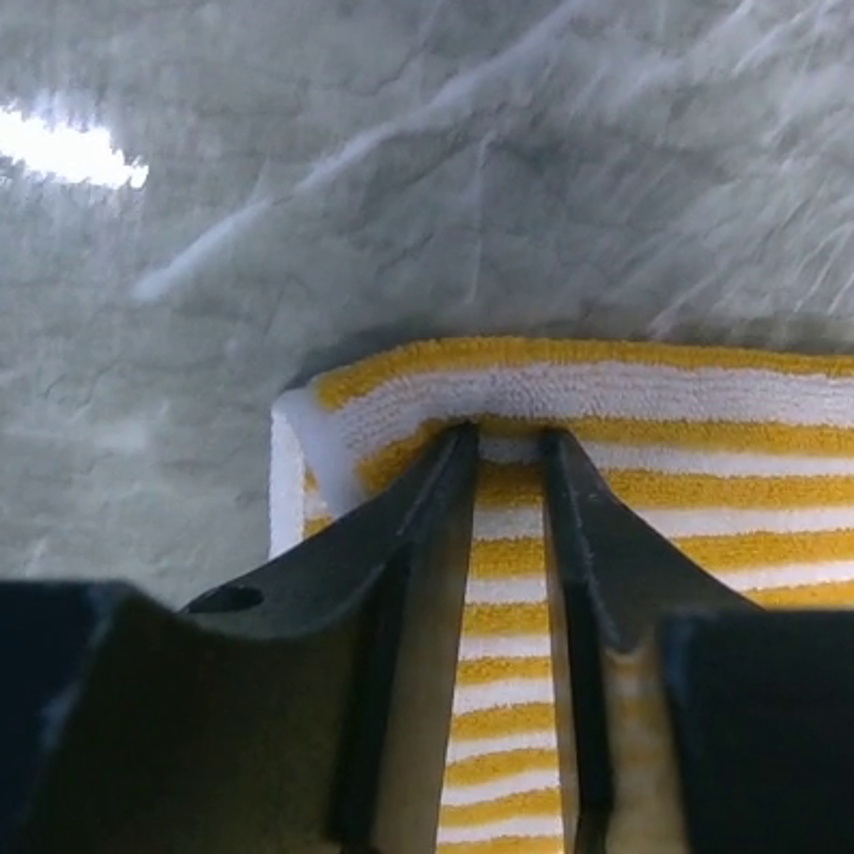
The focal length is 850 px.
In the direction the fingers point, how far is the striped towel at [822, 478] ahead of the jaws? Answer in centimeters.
0.7 cm

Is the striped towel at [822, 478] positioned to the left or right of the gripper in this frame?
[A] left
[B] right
B

